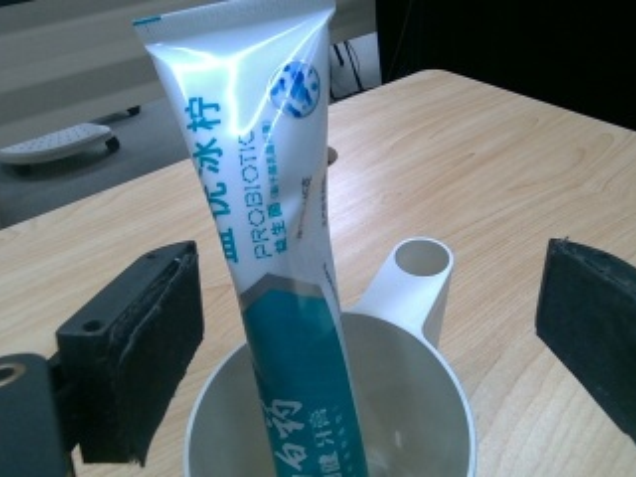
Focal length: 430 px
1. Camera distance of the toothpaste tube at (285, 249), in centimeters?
9.5 cm.
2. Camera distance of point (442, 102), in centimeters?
46.8 cm.
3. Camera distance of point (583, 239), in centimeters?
28.8 cm.
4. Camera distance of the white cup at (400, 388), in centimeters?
14.3 cm.
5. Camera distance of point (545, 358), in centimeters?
22.4 cm.
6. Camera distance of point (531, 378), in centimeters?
21.6 cm.
